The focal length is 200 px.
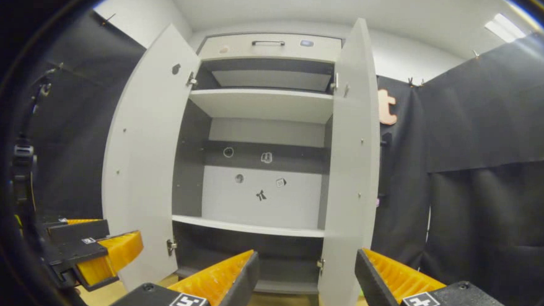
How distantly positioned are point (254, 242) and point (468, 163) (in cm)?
113.2

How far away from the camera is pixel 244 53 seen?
61.0 cm

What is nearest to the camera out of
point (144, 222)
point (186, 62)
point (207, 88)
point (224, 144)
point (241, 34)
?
point (144, 222)

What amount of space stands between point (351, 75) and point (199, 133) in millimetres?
599

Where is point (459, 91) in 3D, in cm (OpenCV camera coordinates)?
(101.8, -45.9, 68.8)

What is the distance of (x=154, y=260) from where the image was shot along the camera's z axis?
392mm

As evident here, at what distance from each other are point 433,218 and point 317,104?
101.2cm

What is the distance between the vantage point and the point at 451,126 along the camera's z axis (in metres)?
0.764

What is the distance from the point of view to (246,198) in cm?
79.7

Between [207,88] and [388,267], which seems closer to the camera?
[388,267]

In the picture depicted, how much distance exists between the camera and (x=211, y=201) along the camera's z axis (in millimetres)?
802

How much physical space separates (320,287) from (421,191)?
93.3 centimetres

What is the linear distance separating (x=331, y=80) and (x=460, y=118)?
30.85 inches

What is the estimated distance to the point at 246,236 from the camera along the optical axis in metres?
0.750

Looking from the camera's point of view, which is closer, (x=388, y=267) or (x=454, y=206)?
(x=388, y=267)

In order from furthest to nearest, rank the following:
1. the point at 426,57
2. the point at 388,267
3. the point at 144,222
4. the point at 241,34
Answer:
the point at 426,57 > the point at 241,34 > the point at 144,222 > the point at 388,267

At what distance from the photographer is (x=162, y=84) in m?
0.454

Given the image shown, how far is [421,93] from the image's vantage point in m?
1.060

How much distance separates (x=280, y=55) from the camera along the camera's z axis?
601 mm

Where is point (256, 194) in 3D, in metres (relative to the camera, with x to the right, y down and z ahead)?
(-0.067, 0.189, 0.798)

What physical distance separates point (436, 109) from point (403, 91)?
290 millimetres

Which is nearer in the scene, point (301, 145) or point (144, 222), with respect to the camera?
point (144, 222)

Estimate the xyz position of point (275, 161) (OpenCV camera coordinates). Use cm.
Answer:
(1.4, 4.2, 82.0)
